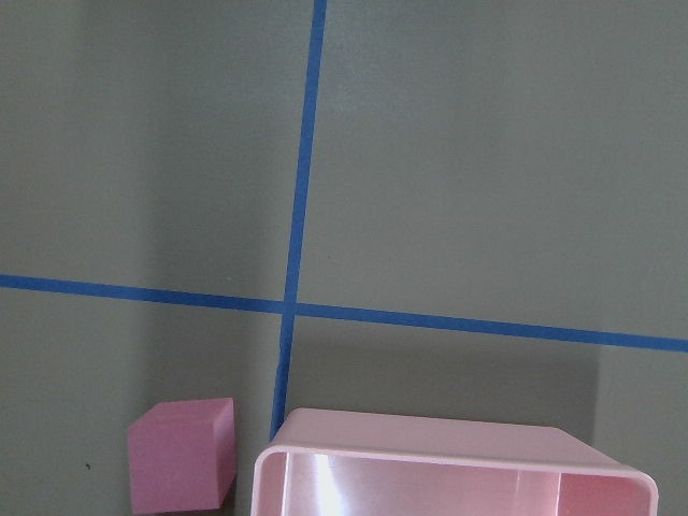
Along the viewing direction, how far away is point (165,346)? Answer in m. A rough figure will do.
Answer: 0.40 meters
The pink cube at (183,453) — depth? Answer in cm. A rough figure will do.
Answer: 34 centimeters
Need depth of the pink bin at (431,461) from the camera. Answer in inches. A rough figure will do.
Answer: 12 inches
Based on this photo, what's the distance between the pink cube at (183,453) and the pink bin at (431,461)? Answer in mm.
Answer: 168 millimeters
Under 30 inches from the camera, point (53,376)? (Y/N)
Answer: Y
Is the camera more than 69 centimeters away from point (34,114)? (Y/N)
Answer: N
